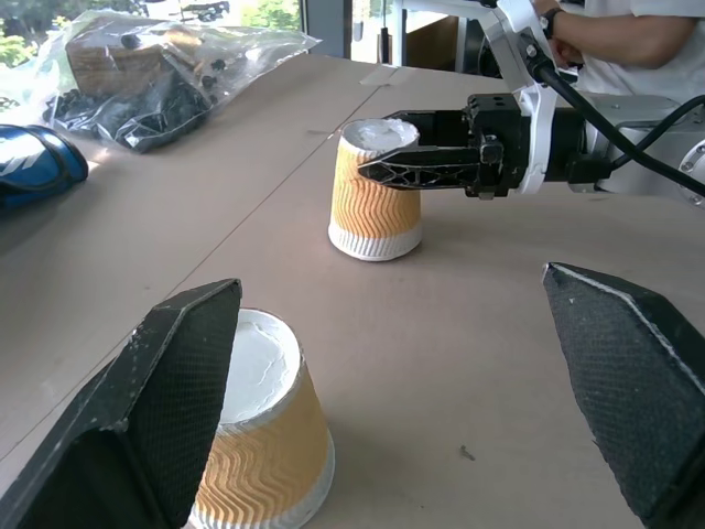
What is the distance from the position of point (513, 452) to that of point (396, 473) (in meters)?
0.061

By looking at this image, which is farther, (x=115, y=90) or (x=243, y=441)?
(x=115, y=90)

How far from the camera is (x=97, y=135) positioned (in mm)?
455

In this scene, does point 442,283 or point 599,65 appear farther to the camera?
point 599,65

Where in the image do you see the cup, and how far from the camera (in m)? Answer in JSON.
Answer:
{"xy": [263, 436], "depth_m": 0.148}

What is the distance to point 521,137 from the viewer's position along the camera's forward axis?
0.248 m

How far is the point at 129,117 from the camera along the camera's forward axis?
0.442 meters

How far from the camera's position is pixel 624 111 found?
247 mm

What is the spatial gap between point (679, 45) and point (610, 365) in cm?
101.3

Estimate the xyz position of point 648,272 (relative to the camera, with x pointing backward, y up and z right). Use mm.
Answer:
(-315, -4, 217)

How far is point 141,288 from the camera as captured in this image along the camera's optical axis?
0.299 m

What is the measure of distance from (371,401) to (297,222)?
17.3 cm

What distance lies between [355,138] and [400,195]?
0.048 metres

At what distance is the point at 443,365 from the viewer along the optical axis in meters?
0.256

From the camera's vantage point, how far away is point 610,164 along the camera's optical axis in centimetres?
24.7

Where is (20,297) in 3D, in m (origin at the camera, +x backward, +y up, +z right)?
(-0.291, -0.020, -0.224)

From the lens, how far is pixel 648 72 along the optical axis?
84.5 cm

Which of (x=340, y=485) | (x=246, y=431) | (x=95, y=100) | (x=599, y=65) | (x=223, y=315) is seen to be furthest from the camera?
(x=599, y=65)
